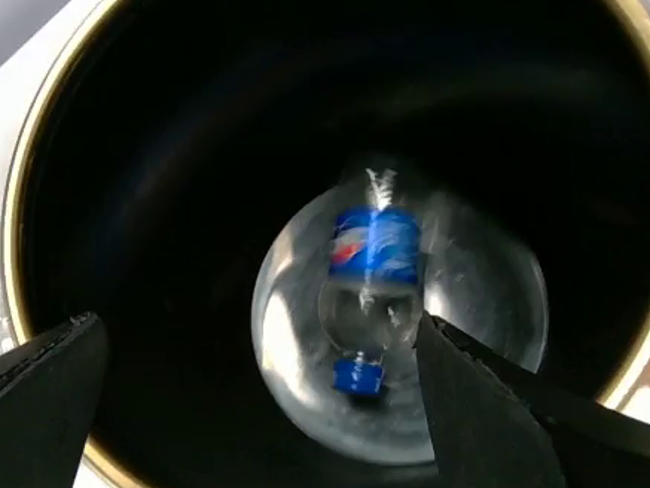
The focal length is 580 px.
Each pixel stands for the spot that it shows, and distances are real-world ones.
Pixel 238,436 lies at a distance from pixel 641,424 of about 22.7 centimetres.
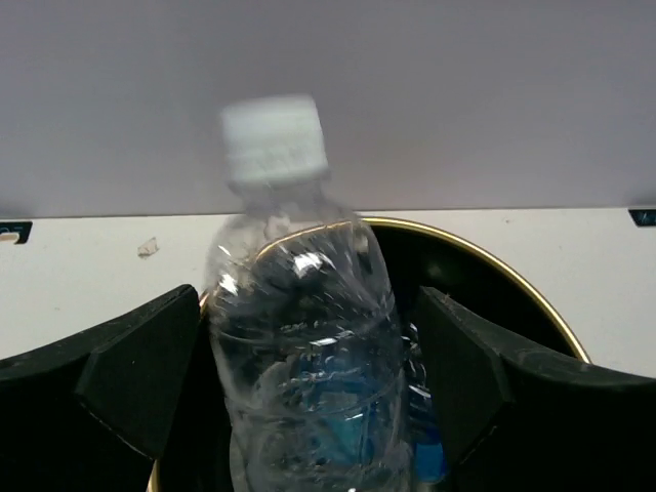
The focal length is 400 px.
Pixel 403,187 lies at a distance from pixel 198,99 of about 28.0 centimetres.
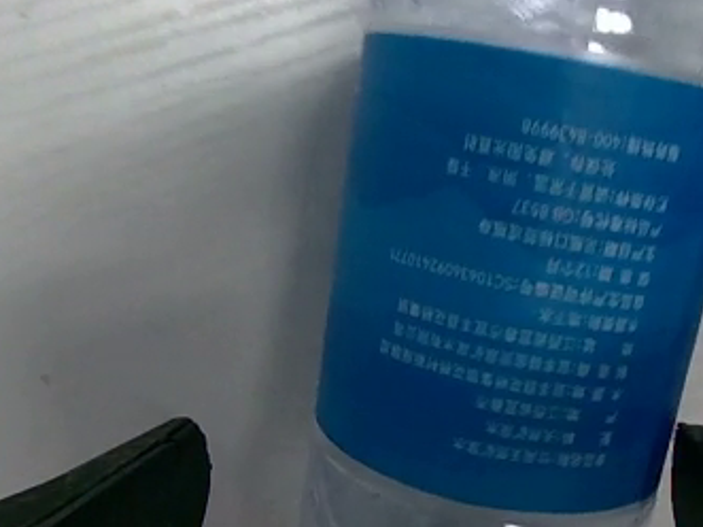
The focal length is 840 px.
Pixel 24,1 lies at a distance from pixel 502,277 of about 10.1 centimetres.
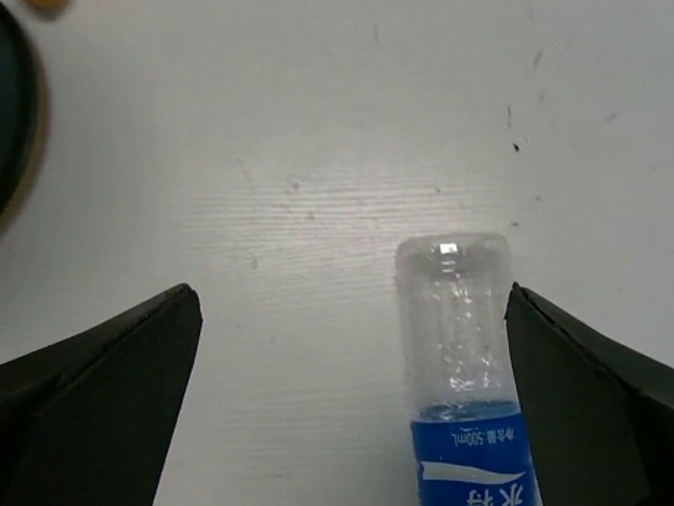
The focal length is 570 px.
Pixel 556,199 lies at a distance from pixel 337,290 of about 14.7 centimetres.
